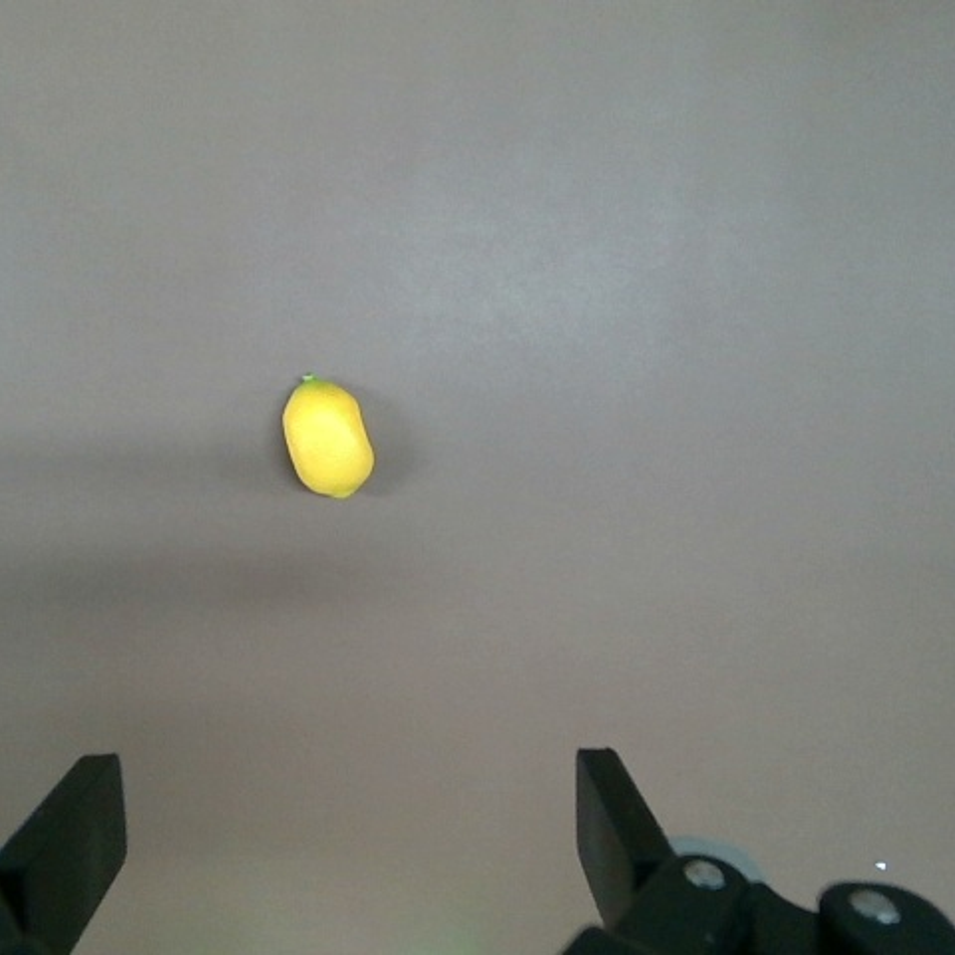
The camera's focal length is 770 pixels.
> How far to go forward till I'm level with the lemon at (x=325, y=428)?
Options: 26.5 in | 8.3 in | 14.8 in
14.8 in
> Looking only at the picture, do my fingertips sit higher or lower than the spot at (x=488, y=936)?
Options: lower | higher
higher
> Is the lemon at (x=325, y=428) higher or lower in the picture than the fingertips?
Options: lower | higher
higher
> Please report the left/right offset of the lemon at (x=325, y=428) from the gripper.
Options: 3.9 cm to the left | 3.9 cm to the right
3.9 cm to the left
